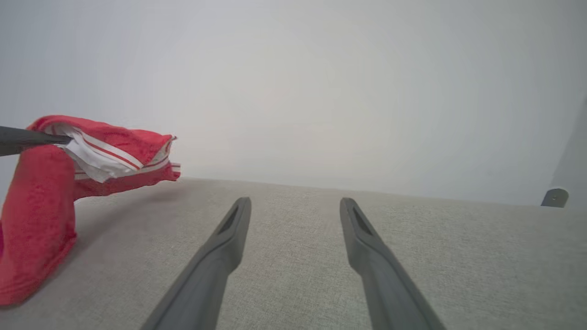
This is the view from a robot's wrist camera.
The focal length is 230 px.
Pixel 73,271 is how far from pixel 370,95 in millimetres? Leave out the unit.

566

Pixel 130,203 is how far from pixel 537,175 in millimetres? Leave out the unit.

805

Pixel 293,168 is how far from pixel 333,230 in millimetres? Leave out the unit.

345

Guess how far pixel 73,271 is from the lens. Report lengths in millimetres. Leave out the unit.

285

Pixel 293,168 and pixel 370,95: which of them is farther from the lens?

pixel 293,168

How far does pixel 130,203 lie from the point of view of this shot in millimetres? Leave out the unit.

451

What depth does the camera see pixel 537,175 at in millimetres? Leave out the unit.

415

